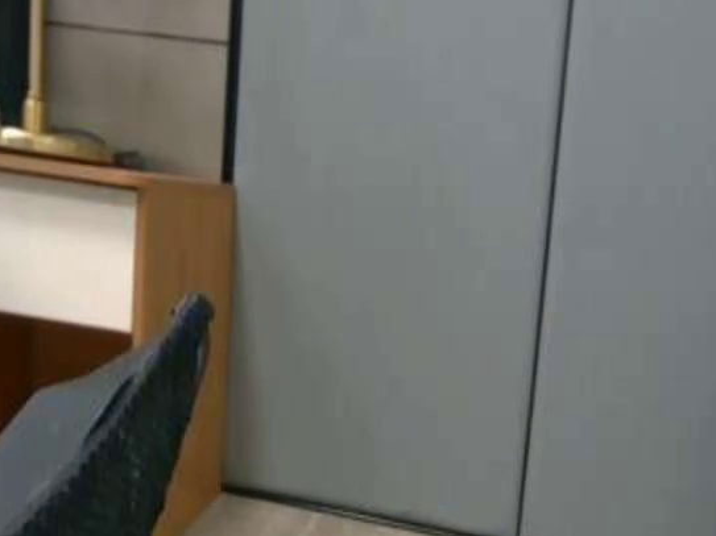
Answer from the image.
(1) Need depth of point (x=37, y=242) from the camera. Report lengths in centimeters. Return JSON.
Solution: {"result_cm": 89.4}
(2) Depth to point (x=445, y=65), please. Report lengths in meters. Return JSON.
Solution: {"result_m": 1.041}
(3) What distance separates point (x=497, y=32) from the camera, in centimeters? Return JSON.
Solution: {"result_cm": 101.6}
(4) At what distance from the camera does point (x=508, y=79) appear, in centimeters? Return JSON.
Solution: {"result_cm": 101.5}
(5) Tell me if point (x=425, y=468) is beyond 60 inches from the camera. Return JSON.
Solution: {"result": false}
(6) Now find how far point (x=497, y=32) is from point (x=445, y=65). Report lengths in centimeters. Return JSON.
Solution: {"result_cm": 9.1}
